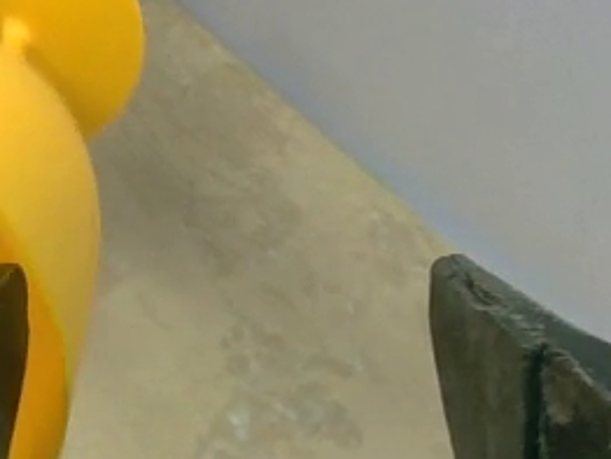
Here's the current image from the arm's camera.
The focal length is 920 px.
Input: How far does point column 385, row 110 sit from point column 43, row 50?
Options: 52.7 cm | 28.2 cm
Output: 52.7 cm
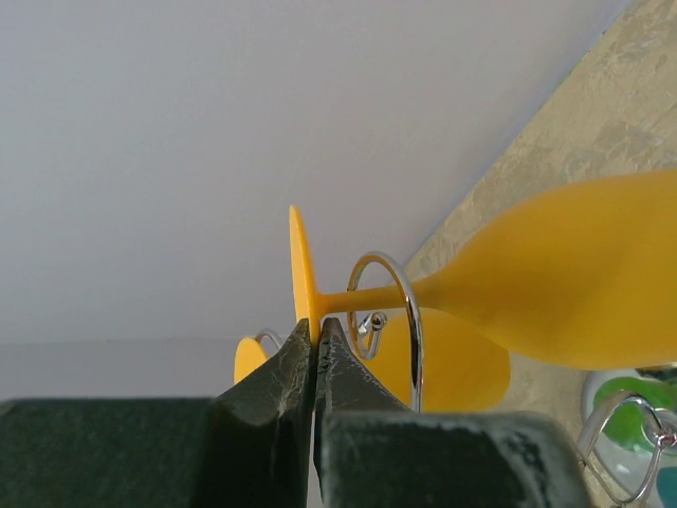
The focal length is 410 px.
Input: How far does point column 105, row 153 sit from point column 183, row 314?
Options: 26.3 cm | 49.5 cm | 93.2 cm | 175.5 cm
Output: 26.3 cm
